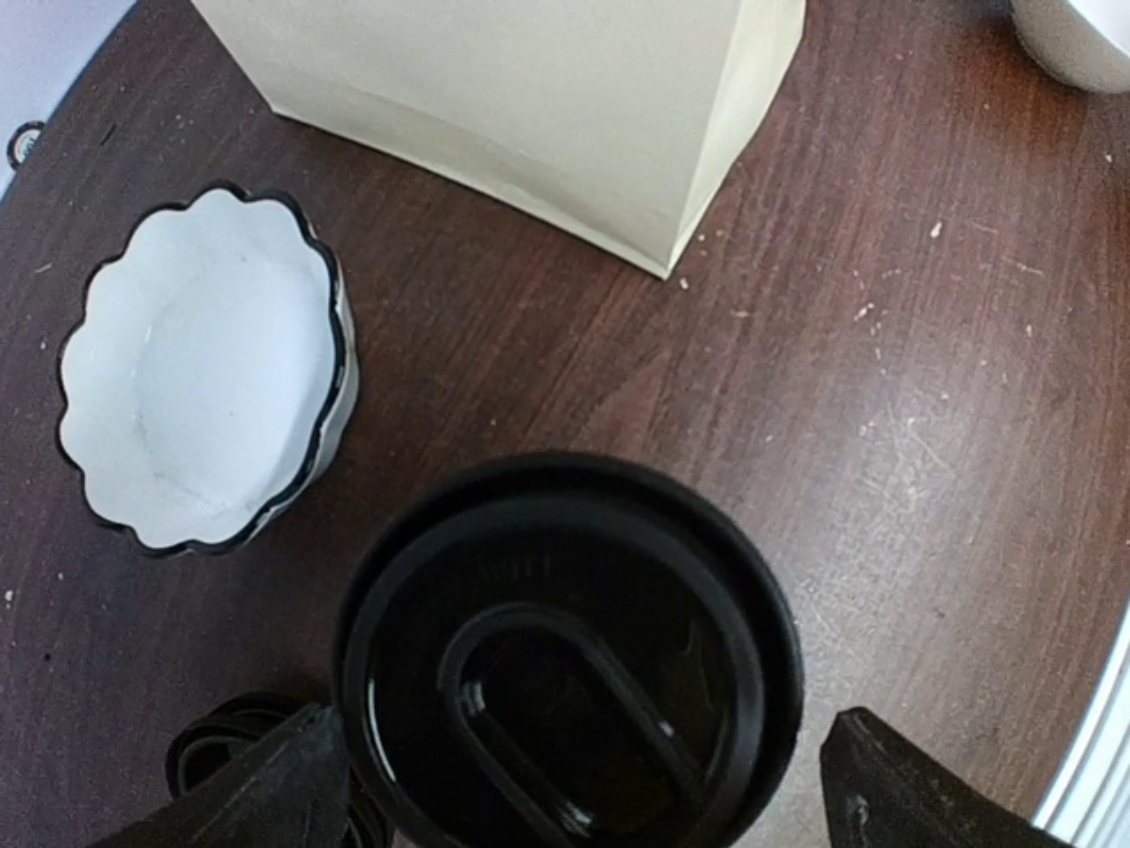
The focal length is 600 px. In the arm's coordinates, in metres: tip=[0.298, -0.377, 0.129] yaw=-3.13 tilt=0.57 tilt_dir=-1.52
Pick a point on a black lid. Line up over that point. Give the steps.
Black lid: pixel (648, 728)
Going straight down, the gripper lands at: (596, 635)
Offset right in the picture ≈ 0.011 m
Offset up in the picture ≈ 0.005 m (measured parallel to the ground, though from here the point appears below the landing spot)
Picture right, in the arm's axes = (cos(yaw), sin(yaw)) = (cos(-3.13), sin(-3.13)) = (-1.000, -0.012)
Picture up, in the arm's axes = (-sin(yaw), cos(yaw)) = (0.012, -1.000)
Move = offset right × picture right + offset up × picture up = 0.011 × (-1.000, -0.012) + 0.005 × (0.012, -1.000) = (-0.011, -0.005) m
Goal = tip + move = (0.298, -0.377) + (-0.011, -0.005) = (0.287, -0.382) m
Distance to move = √((-0.011)² + (-0.005)²) = 0.012 m
Lined up before the move (within 0.02 m)? 0.012 < 0.02, so yes
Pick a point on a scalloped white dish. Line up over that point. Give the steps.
Scalloped white dish: pixel (209, 361)
Going straight down, the gripper lands at: (596, 635)
Offset right in the picture ≈ -0.159 m
Offset up in the picture ≈ 0.104 m
Picture right, in the arm's axes = (cos(yaw), sin(yaw)) = (cos(-3.13), sin(-3.13)) = (-1.000, -0.012)
Picture up, in the arm's axes = (-sin(yaw), cos(yaw)) = (0.012, -1.000)
Move = offset right × picture right + offset up × picture up = -0.159 × (-1.000, -0.012) + 0.104 × (0.012, -1.000) = (0.160, -0.102) m
Goal = tip + move = (0.298, -0.377) + (0.160, -0.102) = (0.458, -0.479) m
Distance to move = √(0.160² + (-0.102)²) = 0.190 m
Lined up before the move (within 0.02 m)? 0.190 ≥ 0.02, so no
